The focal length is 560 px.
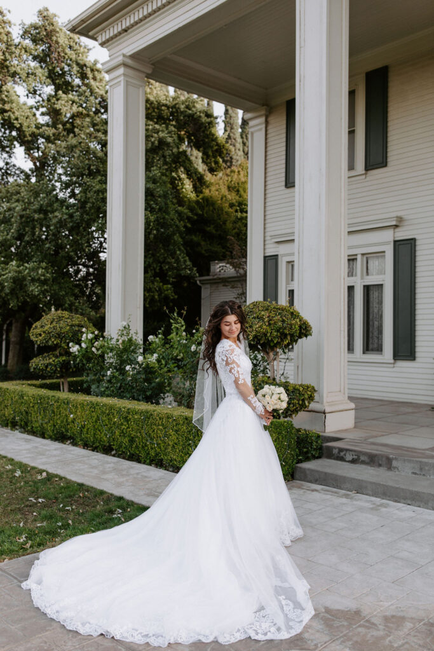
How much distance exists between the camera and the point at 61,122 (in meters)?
20.1

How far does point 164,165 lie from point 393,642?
19019mm

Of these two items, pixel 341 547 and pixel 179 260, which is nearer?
pixel 341 547

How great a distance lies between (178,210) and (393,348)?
12002 mm

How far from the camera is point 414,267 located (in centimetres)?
1020

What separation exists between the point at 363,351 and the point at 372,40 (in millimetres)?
5779

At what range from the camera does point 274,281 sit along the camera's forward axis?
12727mm

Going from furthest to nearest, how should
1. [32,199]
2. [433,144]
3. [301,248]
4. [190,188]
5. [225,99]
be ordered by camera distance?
1. [190,188]
2. [32,199]
3. [225,99]
4. [433,144]
5. [301,248]

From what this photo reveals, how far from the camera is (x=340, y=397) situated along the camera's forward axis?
7.29 metres

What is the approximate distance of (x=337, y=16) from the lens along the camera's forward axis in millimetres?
7426

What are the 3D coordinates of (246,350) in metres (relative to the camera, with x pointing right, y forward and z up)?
(0.24, 4.55, -0.20)

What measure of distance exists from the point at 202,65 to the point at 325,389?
780 cm

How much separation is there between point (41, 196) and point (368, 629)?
646 inches

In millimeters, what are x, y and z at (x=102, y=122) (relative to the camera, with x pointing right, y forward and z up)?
(-3889, 19047, 6903)

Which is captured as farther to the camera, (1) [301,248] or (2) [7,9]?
(2) [7,9]

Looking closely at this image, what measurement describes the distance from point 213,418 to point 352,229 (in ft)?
25.8

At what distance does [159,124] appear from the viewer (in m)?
20.6

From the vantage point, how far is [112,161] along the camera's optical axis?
35.6 feet

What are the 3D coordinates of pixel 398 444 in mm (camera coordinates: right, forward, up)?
(2099, 6492, -1373)

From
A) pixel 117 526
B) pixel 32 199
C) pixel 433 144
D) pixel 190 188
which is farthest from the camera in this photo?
pixel 190 188

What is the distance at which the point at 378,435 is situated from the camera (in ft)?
23.1

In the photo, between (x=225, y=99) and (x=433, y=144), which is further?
(x=225, y=99)

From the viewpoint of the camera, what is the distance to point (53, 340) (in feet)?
32.7
